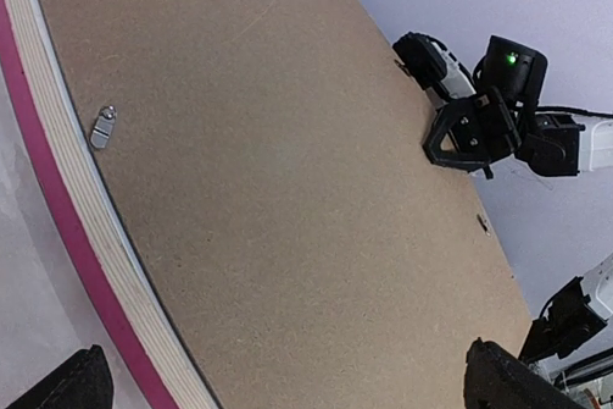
The small metal clip seen at <106, 117>: offset from the fingertips, in the hand frame, in inches? -> left 3.0 in, up 1.0 in, forward 4.2 in
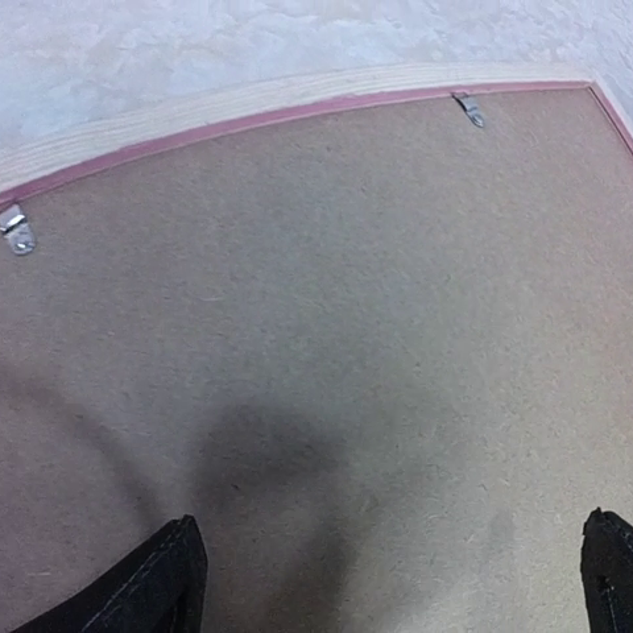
The small metal clip seen at <12, 223>: offset from the fingertips, in the hand frame, in inches? -> left 4.2 in, up 2.6 in, forward 1.6 in
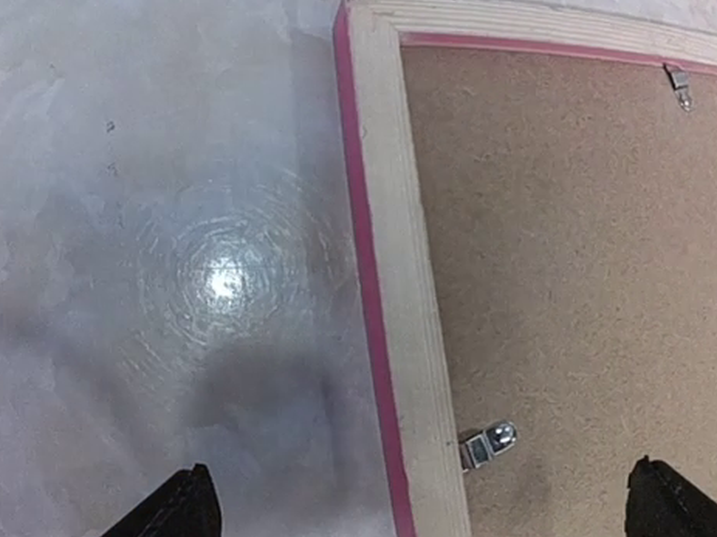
The small metal clip seen at <679, 78>: offset from the fingertips, in the hand frame, in inches? -> right 4.0 in, up 2.2 in, forward 5.1 in
